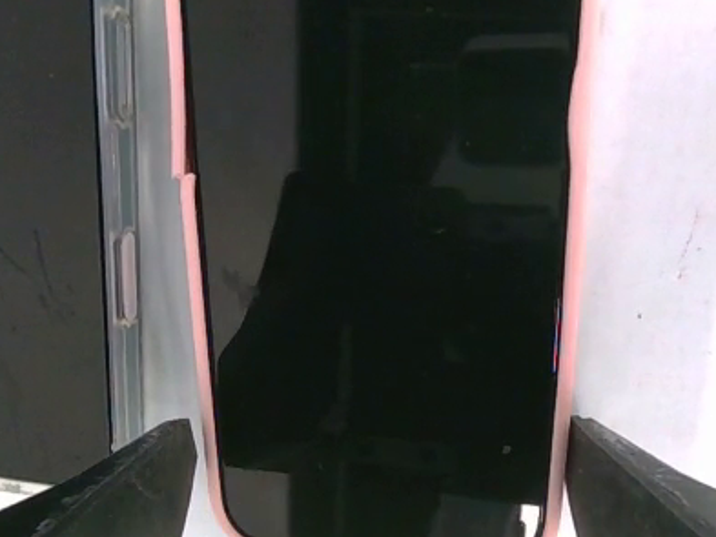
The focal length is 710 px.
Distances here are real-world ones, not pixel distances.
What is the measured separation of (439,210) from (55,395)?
3.57 inches

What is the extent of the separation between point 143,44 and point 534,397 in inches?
3.96

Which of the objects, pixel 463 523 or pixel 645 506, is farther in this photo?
pixel 463 523

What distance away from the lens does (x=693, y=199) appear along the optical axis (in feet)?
0.43

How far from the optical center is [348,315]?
13.4cm

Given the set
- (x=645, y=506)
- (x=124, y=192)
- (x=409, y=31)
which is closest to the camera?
(x=645, y=506)

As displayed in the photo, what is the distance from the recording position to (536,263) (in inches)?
4.99

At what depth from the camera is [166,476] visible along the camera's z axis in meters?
0.13

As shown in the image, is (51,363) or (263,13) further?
(51,363)

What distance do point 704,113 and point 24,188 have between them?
5.07 inches

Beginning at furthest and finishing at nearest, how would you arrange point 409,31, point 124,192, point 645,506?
point 124,192 → point 409,31 → point 645,506

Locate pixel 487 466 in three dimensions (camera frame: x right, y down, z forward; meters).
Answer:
(0.025, 0.039, 0.136)

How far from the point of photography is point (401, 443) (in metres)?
0.14

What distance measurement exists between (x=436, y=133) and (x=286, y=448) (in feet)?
0.22

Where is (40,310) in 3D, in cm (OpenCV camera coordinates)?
(-6.5, 0.9, 14.8)

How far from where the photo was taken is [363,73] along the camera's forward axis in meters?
0.12

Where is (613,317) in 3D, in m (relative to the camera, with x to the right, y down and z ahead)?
(0.051, 0.010, 0.139)

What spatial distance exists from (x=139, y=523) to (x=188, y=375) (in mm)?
47

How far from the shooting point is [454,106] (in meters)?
0.12

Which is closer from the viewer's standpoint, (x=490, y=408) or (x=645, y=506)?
(x=645, y=506)

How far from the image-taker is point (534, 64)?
0.393 ft

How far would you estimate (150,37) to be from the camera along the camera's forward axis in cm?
14.1

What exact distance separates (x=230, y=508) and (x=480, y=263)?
7.4 cm
